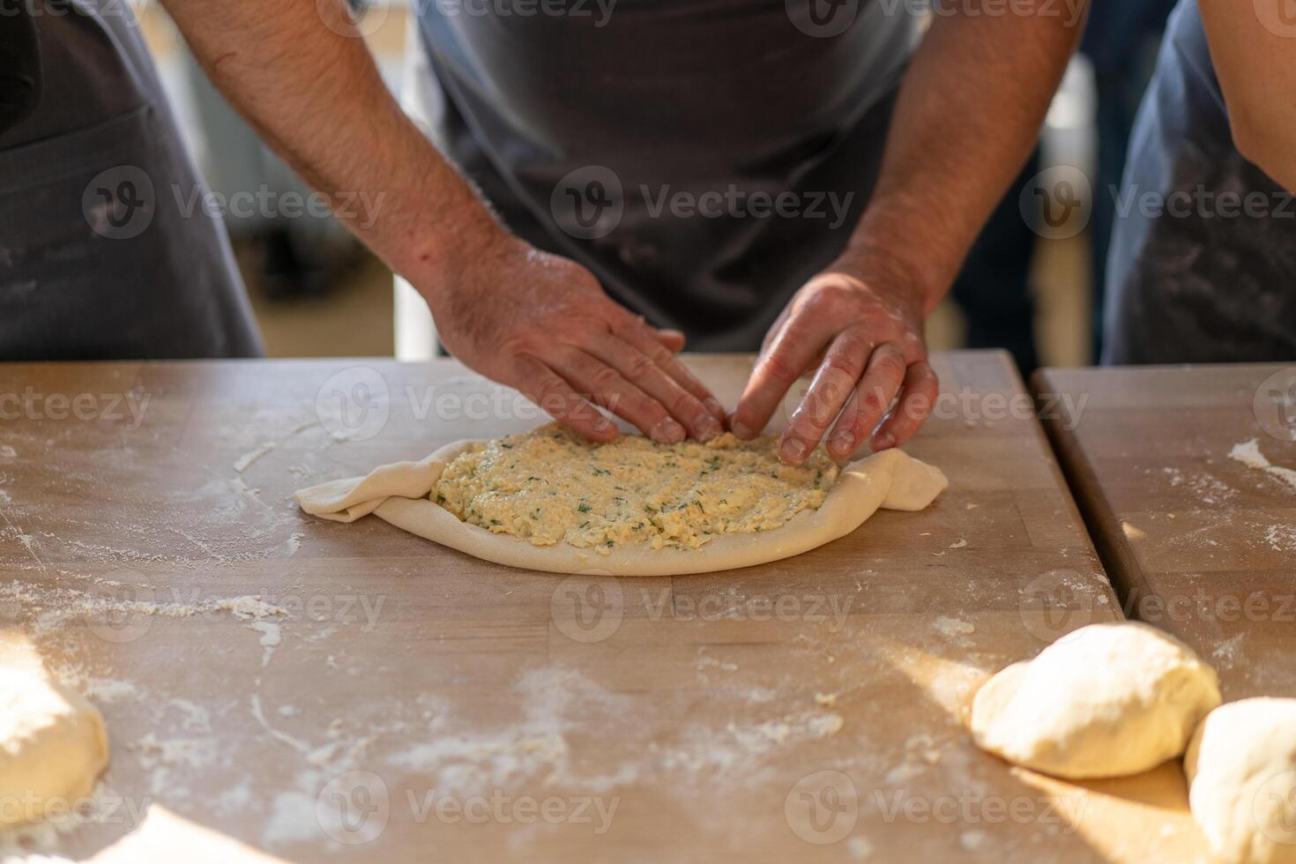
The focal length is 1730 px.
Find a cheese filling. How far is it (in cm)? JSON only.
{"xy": [630, 490], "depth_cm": 94.8}
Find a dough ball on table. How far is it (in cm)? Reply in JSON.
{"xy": [1097, 703], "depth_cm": 77.7}
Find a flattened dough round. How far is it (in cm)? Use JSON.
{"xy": [717, 554], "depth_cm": 89.8}
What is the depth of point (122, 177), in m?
1.104
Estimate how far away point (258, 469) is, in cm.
99.1
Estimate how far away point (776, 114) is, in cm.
120.5
